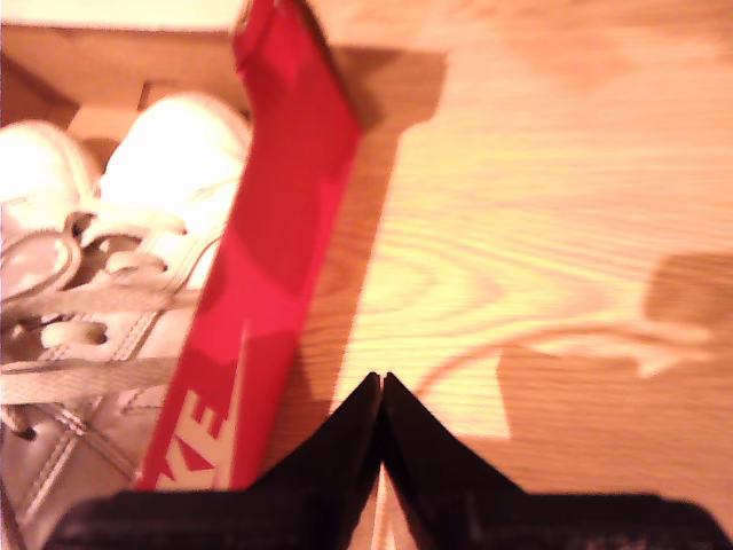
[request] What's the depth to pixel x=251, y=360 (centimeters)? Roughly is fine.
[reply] Close to 19 centimeters.
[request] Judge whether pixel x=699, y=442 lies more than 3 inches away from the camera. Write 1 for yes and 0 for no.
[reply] 1
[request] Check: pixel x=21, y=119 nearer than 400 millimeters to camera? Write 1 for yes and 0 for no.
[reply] 1
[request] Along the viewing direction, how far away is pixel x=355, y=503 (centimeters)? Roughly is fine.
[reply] Estimated at 9 centimeters.
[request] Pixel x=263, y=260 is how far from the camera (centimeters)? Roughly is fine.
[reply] Its depth is about 19 centimeters.
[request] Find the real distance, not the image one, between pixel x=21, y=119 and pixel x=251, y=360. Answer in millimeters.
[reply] About 213 millimeters, straight-line.
